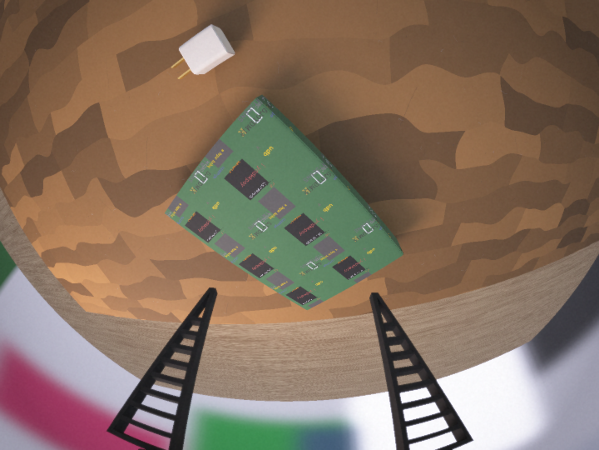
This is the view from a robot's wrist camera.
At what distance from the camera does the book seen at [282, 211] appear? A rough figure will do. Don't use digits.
Two hundred eighteen millimetres.
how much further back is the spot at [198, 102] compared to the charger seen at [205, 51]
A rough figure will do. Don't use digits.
Forty-six millimetres.
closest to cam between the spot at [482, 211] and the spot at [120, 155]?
The spot at [120, 155].
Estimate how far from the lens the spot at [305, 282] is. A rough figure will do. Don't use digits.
Two hundred seventy-five millimetres.
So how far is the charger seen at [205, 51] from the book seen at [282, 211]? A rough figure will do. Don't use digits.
One hundred fifty-four millimetres.
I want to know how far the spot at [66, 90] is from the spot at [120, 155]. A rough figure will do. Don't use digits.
One hundred twenty-three millimetres.
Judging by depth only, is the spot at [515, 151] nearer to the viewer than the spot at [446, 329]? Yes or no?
Yes.
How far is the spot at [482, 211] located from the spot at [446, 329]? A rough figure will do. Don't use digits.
Two thousand four hundred twenty-one millimetres.
